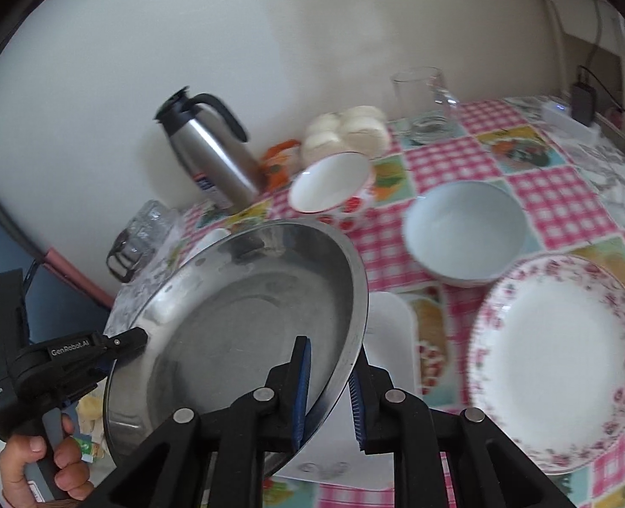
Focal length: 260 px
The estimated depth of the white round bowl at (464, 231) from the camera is 23 centimetres.
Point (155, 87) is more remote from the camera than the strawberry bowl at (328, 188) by 10 centimetres.
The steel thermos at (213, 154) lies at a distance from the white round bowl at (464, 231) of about 43 centimetres.
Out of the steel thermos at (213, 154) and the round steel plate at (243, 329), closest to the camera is the round steel plate.
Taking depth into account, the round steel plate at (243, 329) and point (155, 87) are 65 centimetres apart.
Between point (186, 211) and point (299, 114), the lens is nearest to point (299, 114).
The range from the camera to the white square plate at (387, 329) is 21 centimetres.
